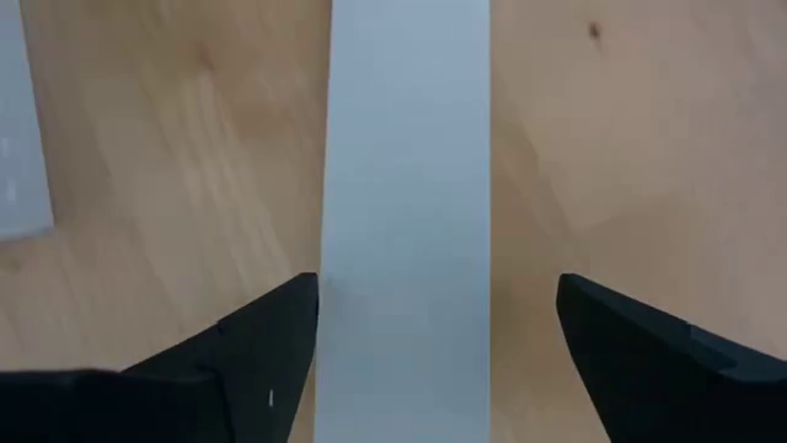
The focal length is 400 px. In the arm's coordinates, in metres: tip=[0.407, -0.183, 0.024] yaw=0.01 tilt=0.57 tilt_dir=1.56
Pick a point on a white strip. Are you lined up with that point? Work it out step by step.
White strip: at (402, 336)
Where the gripper would land: (428, 293)
Gap right in the image ≈ -0.008 m
Gap up in the image ≈ -0.013 m
Image right, in the arm's axes = (cos(yaw), sin(yaw)) = (cos(0.01), sin(0.01)) = (1.000, 0.010)
Image up, in the arm's axes = (-sin(yaw), cos(yaw)) = (-0.010, 1.000)
Move = gap right × image right + gap up × image up = -0.008 × (1.000, 0.010) + (-0.013) × (-0.010, 1.000) = (-0.008, -0.013) m
Target = tip + move = (0.407, -0.183) + (-0.008, -0.013) = (0.399, -0.196) m
Length of the move = √((-0.008)² + (-0.013)²) = 0.015 m
Lined up (within 0.02 m)? 0.015 < 0.02, so yes
